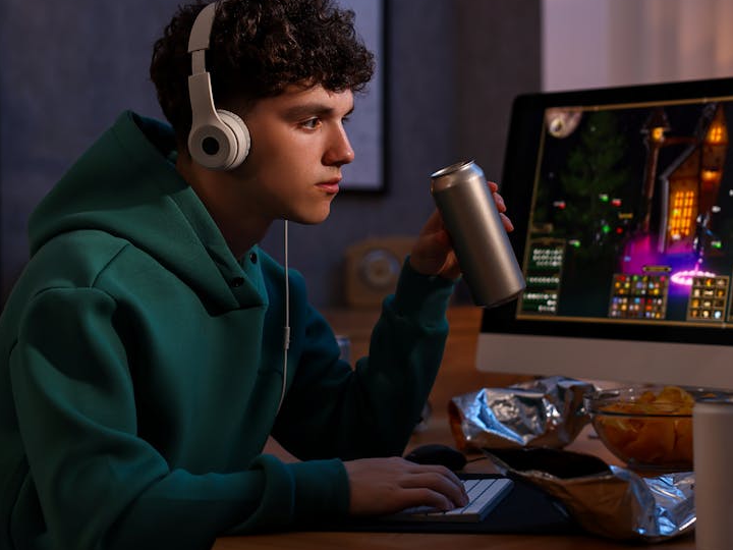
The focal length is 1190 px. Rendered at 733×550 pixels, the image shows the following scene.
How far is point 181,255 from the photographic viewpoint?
3.79ft

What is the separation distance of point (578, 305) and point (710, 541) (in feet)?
2.33

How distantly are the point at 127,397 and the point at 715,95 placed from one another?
35.6 inches

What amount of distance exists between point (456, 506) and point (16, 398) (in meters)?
0.39

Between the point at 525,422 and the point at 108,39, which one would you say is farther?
the point at 108,39

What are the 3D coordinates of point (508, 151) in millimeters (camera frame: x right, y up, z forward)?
(205, 178, 1713)

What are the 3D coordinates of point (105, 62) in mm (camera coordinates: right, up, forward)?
(-781, 635, 3595)

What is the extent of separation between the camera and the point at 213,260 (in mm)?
1209

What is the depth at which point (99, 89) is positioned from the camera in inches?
141

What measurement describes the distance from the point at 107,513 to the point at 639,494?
0.42 meters

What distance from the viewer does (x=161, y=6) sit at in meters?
3.68

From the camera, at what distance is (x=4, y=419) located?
3.69 ft

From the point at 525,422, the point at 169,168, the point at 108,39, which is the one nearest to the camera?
the point at 169,168

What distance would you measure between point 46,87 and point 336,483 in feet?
9.02

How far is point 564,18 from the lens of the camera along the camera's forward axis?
11.6 ft

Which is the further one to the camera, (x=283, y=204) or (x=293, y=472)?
(x=283, y=204)

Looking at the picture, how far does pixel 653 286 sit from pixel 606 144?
0.73 ft

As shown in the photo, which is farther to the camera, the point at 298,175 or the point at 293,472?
the point at 298,175

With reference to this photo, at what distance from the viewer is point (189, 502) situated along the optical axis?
0.99 meters

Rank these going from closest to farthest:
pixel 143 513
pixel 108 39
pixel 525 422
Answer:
pixel 143 513 → pixel 525 422 → pixel 108 39

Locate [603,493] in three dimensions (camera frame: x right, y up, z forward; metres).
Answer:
(0.18, -0.17, 0.92)

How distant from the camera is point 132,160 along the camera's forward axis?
3.92ft

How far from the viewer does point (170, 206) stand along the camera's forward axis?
118 centimetres
